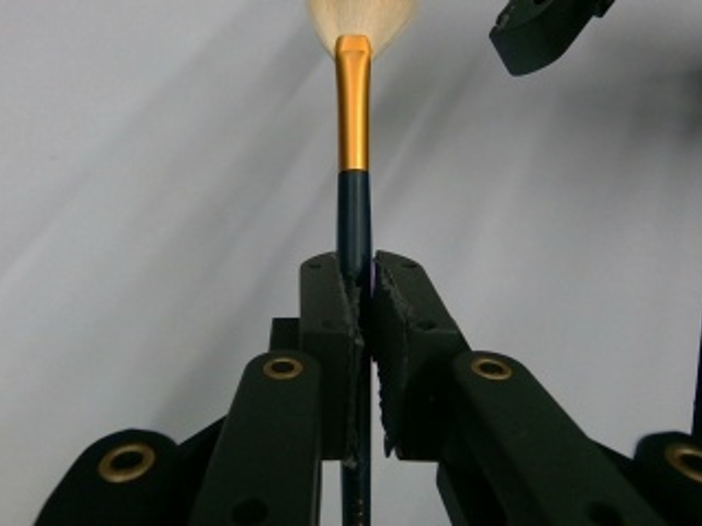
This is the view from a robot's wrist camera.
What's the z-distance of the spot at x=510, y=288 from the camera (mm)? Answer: 216 mm
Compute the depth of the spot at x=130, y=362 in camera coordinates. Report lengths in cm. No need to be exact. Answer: 18 cm
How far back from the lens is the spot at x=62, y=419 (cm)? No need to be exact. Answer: 17 cm
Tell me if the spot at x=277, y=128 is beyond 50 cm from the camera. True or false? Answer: false
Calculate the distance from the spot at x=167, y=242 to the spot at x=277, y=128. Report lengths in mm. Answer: 83 mm
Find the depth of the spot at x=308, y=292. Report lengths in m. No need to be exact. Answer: 0.09 m
